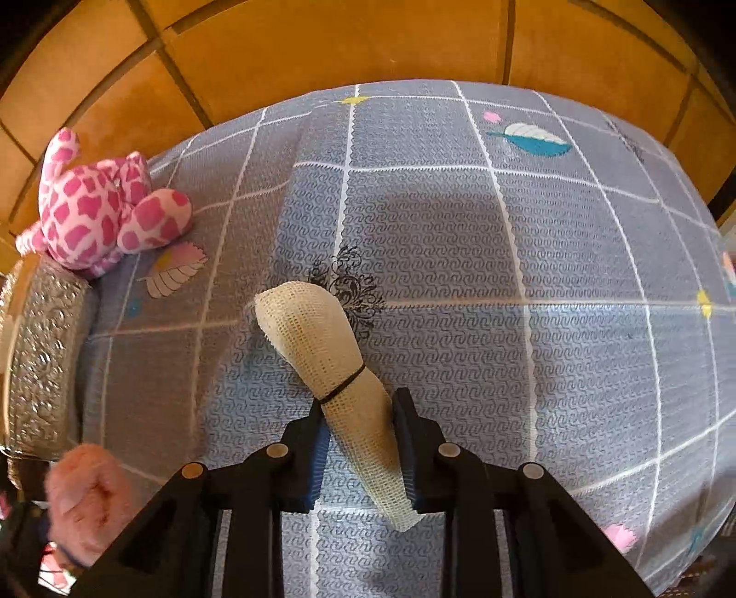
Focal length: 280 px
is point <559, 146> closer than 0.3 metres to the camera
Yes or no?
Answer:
Yes
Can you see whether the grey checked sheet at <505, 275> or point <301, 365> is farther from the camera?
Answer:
The grey checked sheet at <505, 275> sits farther back.
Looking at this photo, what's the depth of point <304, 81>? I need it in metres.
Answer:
Estimated at 0.246 metres.
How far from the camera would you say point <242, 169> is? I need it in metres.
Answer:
The camera is 0.207 metres from point <242, 169>.
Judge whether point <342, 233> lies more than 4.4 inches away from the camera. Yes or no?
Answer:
Yes
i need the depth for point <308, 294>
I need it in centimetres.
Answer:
I'd say 10.7 centimetres.
